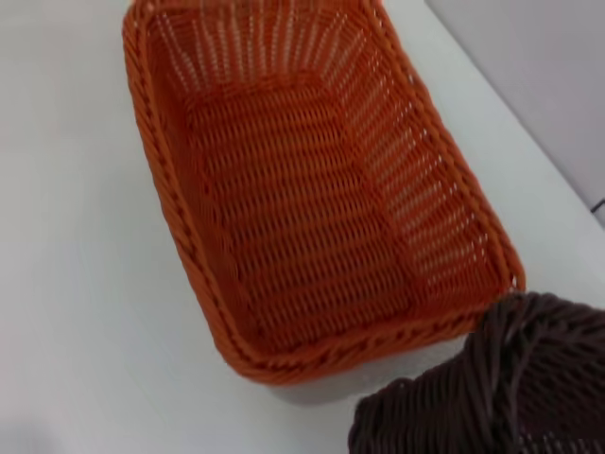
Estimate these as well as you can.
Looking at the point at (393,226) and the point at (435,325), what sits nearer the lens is the point at (435,325).
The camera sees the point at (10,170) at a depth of 429mm.
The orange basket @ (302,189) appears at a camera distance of 454mm.
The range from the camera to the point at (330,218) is 446mm.
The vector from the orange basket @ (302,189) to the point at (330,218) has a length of 32mm.
